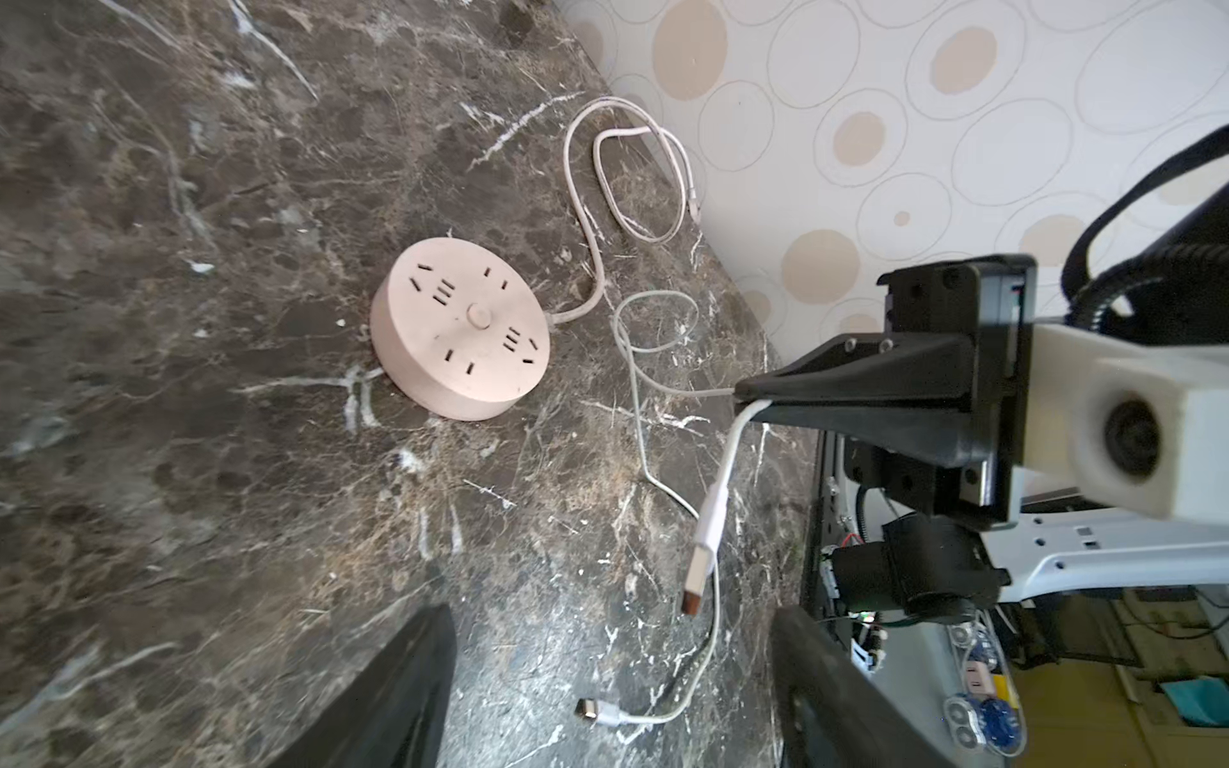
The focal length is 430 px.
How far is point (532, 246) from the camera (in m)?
0.354
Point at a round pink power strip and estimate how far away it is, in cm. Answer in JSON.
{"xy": [458, 321], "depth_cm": 24.0}
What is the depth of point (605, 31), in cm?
62.1
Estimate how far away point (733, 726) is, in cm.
31.0
